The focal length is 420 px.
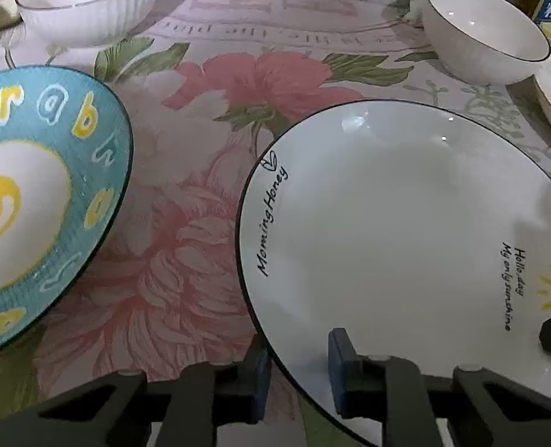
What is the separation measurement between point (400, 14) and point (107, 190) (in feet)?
1.161

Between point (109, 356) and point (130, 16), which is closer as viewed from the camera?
point (109, 356)

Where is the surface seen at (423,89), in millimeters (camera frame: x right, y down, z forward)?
(116, -107, 305)

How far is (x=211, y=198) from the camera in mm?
219

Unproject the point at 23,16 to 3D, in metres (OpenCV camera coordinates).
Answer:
(-0.178, -0.148, 0.229)

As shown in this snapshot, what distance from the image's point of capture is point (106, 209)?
0.176 meters

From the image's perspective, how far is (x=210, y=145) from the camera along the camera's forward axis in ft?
0.790

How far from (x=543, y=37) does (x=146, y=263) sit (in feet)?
1.218

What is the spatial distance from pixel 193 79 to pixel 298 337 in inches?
7.83

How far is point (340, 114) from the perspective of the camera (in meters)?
0.218

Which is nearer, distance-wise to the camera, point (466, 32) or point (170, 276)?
point (170, 276)

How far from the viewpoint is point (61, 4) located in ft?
0.946

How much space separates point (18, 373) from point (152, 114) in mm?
172

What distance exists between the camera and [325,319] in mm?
174

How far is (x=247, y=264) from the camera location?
162 mm

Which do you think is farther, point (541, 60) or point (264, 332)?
point (541, 60)

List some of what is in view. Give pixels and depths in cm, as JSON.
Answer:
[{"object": "floral tablecloth", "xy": [202, 212], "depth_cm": 21.3}]

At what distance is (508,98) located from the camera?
32.4 cm
